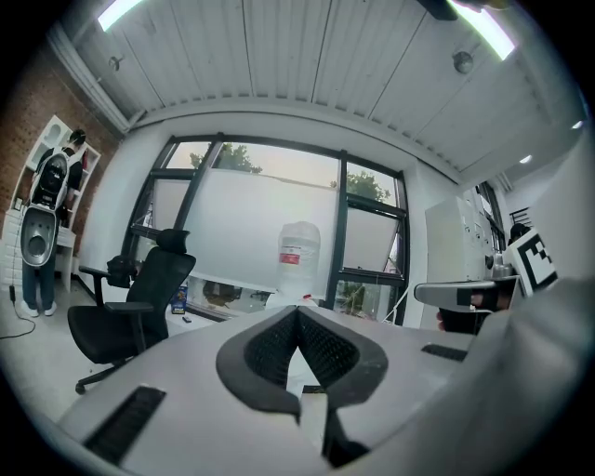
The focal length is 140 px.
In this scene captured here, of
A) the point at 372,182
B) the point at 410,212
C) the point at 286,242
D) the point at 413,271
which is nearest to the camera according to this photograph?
the point at 286,242

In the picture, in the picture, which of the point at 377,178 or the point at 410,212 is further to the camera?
the point at 377,178

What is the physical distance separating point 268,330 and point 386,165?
2.390m

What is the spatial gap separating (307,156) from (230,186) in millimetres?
1039

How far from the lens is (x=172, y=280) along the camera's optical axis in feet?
2.440

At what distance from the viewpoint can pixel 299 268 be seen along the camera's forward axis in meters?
0.782

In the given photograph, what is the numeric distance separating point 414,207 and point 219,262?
236.5 cm

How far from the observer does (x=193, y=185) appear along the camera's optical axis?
137.6 centimetres

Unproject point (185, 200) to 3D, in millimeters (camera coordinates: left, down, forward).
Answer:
(1269, -442, 1335)

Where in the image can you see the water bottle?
(299, 250)

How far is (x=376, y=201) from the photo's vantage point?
1540 millimetres

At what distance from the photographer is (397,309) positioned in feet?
4.430

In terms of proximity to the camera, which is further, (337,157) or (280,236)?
(337,157)

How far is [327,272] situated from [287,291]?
72.0 cm

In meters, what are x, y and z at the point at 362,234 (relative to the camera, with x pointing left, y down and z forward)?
(-0.760, -0.050, 1.553)

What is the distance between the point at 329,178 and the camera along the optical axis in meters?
1.643

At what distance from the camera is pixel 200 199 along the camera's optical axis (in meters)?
1.427

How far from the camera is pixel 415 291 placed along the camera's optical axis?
0.155m
